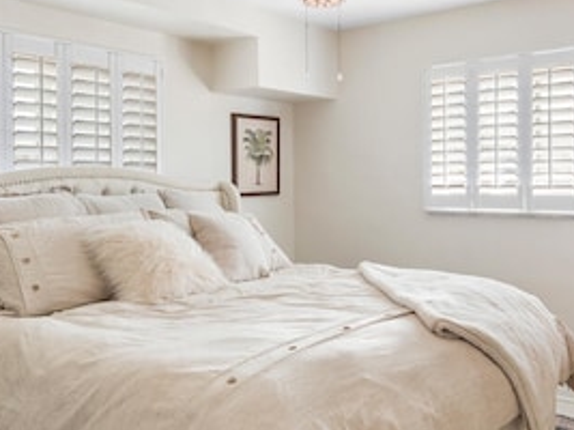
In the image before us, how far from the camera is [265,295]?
2.68 m

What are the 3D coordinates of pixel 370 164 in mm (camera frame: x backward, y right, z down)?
(-4749, 619, -379)

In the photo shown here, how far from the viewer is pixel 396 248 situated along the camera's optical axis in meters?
4.66

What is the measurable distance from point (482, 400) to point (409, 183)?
2689 mm

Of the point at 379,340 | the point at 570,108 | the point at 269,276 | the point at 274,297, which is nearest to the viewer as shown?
the point at 379,340

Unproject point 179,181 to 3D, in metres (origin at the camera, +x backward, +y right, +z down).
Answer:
(-3.94, -0.65, -0.21)

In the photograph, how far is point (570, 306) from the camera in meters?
3.86

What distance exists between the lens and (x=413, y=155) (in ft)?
14.9

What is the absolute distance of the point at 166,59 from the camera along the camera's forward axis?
4140 mm

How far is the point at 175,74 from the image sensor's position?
4.20m

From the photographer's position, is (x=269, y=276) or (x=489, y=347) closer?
(x=489, y=347)

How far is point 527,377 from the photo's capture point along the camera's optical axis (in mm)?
2184

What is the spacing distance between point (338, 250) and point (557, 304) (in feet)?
5.42

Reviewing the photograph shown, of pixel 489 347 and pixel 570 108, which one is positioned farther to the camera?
pixel 570 108

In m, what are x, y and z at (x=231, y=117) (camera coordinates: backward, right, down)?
(-4.60, -0.40, -0.70)

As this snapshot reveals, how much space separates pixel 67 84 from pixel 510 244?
2827 mm

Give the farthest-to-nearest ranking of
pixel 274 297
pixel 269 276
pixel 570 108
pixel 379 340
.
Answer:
pixel 570 108, pixel 269 276, pixel 274 297, pixel 379 340

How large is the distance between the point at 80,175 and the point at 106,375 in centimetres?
190

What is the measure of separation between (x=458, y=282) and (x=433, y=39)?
7.42ft

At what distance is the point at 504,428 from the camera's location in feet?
7.55

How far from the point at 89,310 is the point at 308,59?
282 cm

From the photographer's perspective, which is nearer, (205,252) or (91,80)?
(205,252)

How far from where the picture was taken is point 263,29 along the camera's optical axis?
13.9 ft
